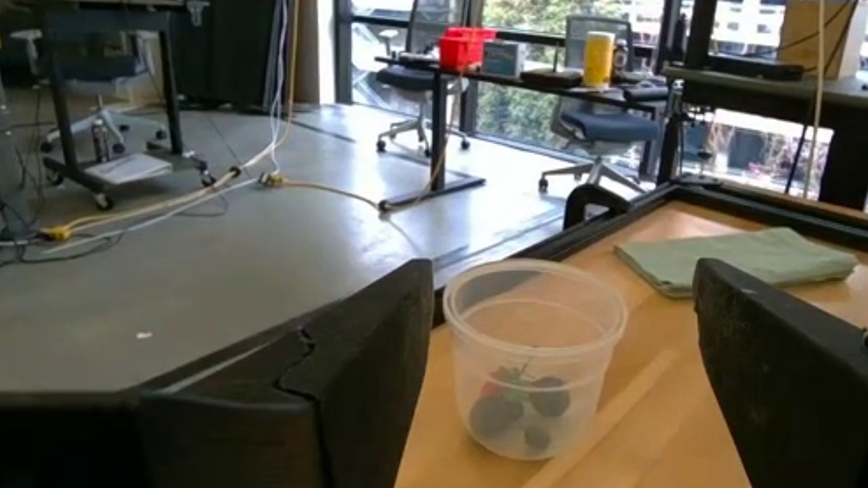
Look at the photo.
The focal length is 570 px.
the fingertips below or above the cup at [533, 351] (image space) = above
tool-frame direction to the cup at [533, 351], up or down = down
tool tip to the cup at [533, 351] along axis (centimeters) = 14
